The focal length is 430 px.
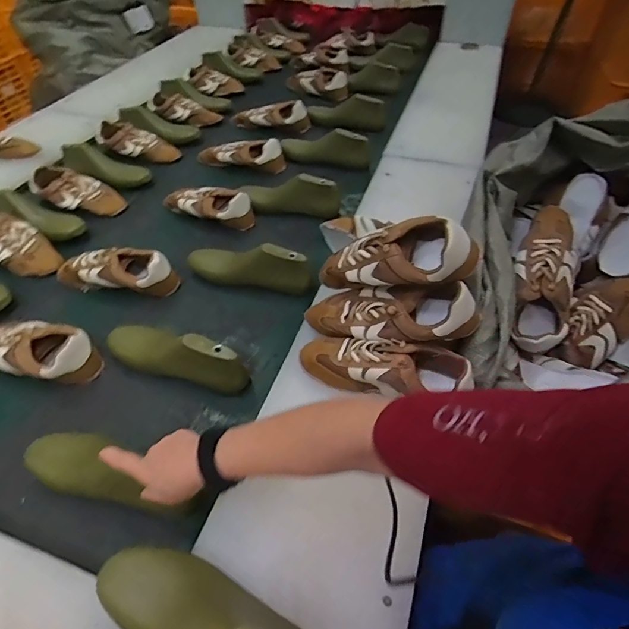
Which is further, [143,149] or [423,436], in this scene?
[143,149]

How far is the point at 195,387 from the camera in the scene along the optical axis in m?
0.674

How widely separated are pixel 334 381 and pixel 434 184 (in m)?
0.649

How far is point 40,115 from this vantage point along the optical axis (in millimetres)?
1350

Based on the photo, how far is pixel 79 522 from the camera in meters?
0.547

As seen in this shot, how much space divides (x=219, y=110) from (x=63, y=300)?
2.769 feet

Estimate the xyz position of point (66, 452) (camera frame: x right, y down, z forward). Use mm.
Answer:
(-337, 187, 580)

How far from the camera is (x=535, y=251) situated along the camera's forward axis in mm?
693

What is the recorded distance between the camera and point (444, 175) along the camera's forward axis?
102.5cm

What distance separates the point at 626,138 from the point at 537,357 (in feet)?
1.247

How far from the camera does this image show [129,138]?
1180mm

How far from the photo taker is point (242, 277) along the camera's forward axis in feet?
2.608

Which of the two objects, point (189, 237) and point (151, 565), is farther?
point (189, 237)

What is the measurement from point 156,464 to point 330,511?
8.12 inches

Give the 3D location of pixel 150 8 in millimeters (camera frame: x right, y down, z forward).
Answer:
(-666, -1240, 1729)

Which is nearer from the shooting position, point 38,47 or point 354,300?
point 354,300

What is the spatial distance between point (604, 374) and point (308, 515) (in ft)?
1.669

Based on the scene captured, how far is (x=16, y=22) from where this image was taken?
65.91 inches

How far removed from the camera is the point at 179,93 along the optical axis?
1.336m

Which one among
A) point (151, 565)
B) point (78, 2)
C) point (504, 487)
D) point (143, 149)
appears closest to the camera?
point (504, 487)

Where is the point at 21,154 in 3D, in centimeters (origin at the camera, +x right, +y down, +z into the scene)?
(-75.7, -41.4, 110.2)

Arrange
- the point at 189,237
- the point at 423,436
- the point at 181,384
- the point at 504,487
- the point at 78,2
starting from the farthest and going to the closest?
1. the point at 78,2
2. the point at 189,237
3. the point at 181,384
4. the point at 423,436
5. the point at 504,487

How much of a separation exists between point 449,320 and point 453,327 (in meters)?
0.011
